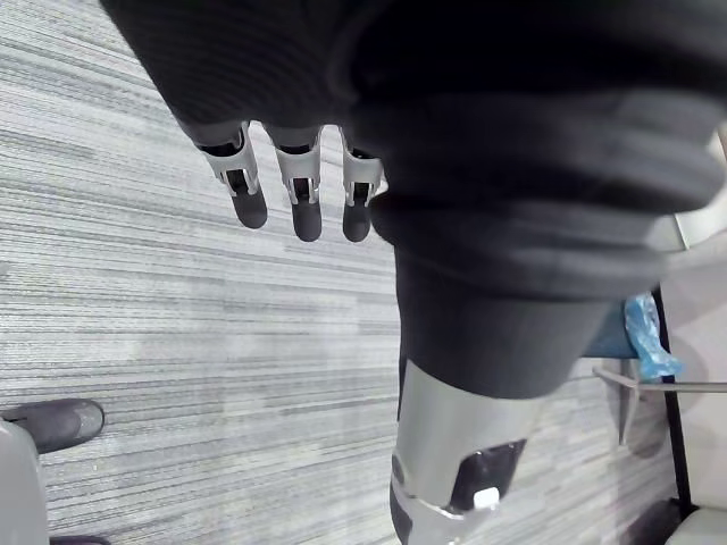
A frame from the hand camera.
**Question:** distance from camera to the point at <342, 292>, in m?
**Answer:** 0.724 m

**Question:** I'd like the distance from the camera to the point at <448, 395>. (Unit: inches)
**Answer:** 2.9 in

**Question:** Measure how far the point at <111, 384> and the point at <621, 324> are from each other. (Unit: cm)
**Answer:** 119.6 cm

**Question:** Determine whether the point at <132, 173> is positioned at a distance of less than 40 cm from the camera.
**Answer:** no

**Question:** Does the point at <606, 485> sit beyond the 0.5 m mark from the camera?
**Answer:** yes

